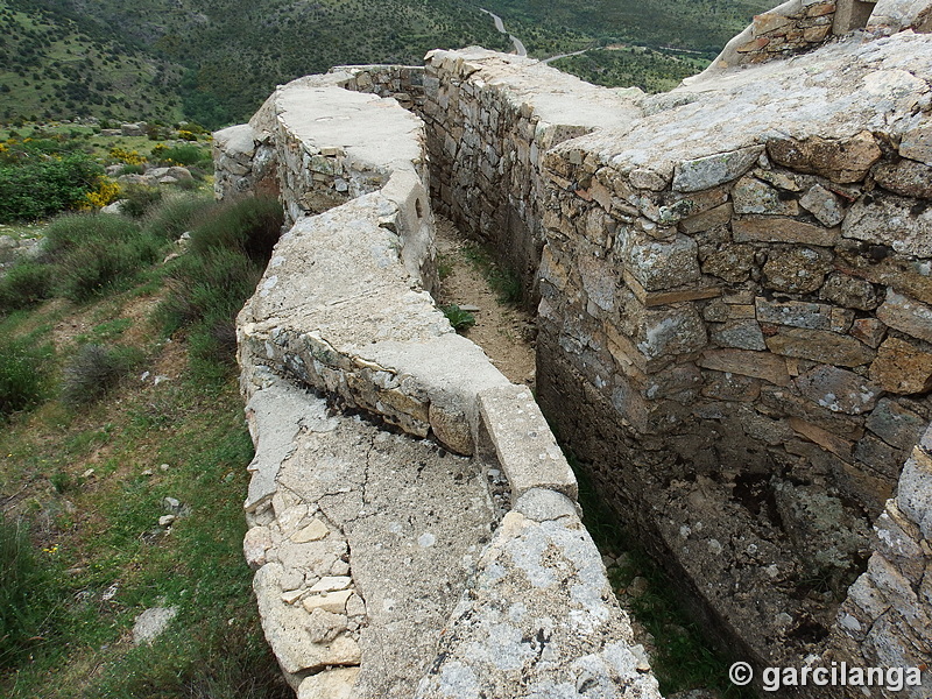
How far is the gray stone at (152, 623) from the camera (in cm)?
326.0
